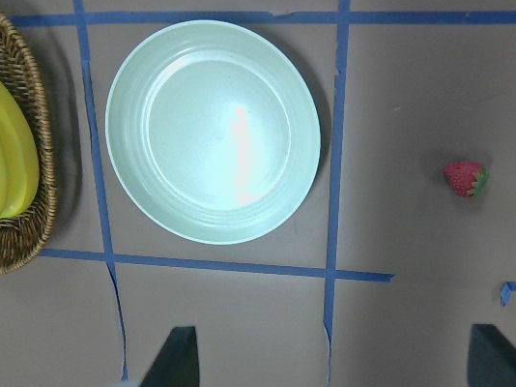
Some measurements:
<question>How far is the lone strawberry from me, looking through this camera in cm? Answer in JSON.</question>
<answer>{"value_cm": 38.0}</answer>
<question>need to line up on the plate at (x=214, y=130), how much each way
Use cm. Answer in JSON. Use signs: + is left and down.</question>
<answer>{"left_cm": 9.6, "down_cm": -7.1}</answer>
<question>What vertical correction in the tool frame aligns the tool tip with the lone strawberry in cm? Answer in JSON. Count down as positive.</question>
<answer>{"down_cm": -3.3}</answer>
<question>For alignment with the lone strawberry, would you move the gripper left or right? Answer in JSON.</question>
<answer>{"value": "right"}</answer>
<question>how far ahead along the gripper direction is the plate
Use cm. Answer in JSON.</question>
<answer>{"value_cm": 27.4}</answer>
